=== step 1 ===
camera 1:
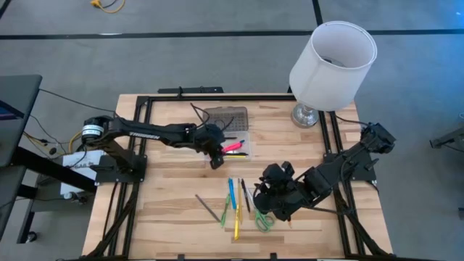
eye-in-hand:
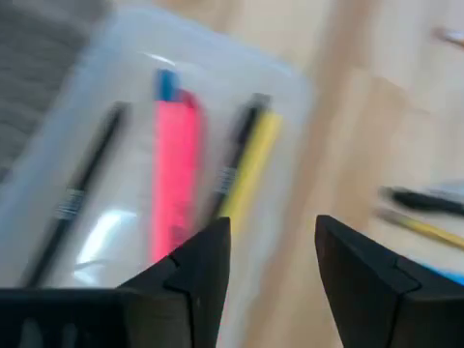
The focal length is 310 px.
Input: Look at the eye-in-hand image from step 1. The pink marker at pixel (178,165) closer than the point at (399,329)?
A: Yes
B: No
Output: B
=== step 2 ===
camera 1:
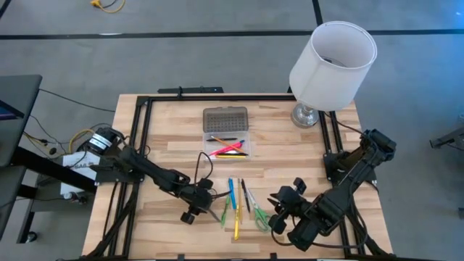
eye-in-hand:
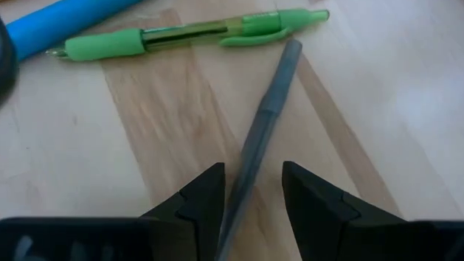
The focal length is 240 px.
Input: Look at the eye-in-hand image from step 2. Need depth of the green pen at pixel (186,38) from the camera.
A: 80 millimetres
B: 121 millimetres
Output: B
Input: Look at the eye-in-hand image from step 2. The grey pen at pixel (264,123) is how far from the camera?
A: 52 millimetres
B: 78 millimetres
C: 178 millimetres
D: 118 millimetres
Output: D
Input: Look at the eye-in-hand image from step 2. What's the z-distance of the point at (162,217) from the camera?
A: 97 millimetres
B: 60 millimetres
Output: B
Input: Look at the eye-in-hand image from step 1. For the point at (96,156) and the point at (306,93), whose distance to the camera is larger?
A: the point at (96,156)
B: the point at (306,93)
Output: B
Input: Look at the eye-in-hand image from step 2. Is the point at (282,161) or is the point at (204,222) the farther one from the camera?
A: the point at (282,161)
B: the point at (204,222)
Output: A
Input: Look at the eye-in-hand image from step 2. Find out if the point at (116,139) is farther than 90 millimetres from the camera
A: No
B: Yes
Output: B
